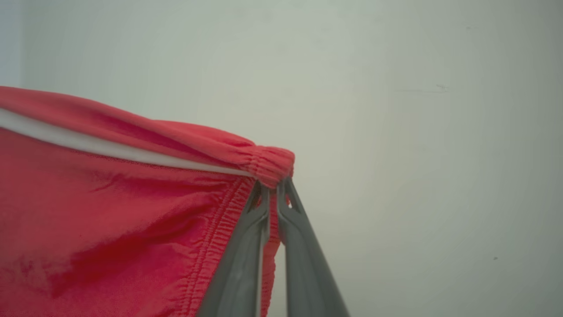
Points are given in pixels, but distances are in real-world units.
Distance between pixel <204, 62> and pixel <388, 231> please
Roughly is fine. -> 584 mm.
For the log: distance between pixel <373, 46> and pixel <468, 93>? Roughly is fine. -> 223 mm.
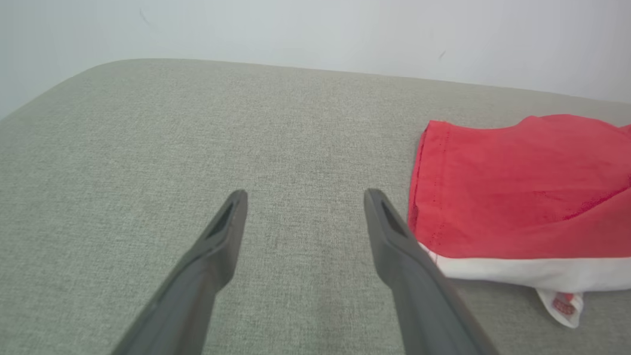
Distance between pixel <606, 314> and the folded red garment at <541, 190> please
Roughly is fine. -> 83 mm.
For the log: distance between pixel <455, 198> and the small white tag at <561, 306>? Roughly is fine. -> 86 mm.
